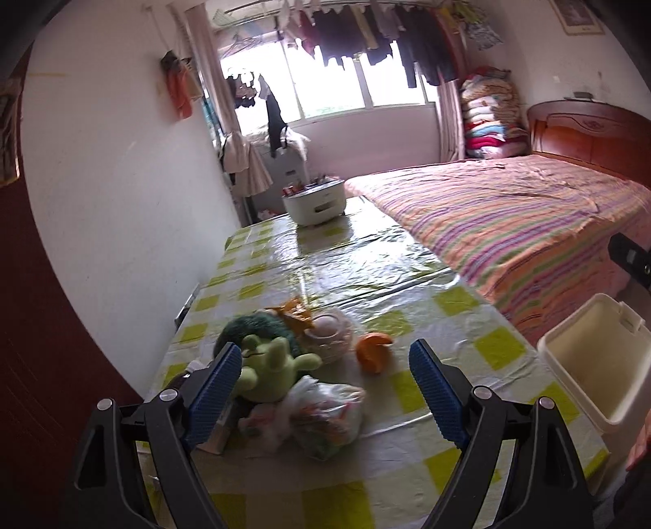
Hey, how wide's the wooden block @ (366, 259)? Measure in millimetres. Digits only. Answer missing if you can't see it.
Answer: missing
